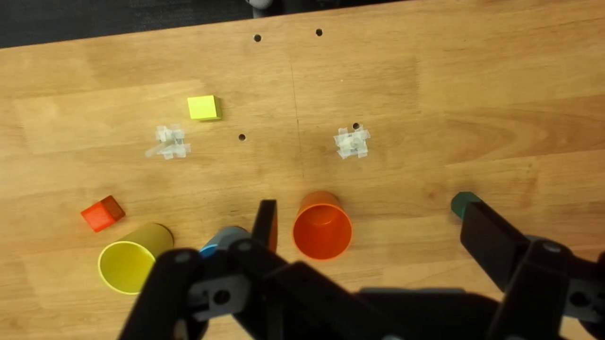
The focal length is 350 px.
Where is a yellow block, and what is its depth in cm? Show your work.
Position in the image: (202, 107)
Opposite edges: (189, 110), (220, 106)
Apparent size = √((220 - 189)² + (110 - 106)²) = 31 px
Physical size ≈ 4.0 cm
Depth = focal length · physical size / apparent size = 350 · 4.0 / 31 = 45.2 cm
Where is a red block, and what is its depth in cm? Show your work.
Position in the image: (99, 216)
Opposite edges: (96, 203), (110, 225)
Apparent size = √((110 - 96)² + (225 - 203)²) = 26 px
Physical size ≈ 3.7 cm
Depth = focal length · physical size / apparent size = 350 · 3.7 / 26 = 49.8 cm
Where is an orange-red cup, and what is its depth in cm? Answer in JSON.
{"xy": [323, 236], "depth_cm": 49.4}
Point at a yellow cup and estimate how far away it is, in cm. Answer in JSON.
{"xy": [126, 266], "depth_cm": 49.3}
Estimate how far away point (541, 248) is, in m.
0.12
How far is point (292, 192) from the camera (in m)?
0.51
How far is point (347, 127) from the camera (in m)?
0.48
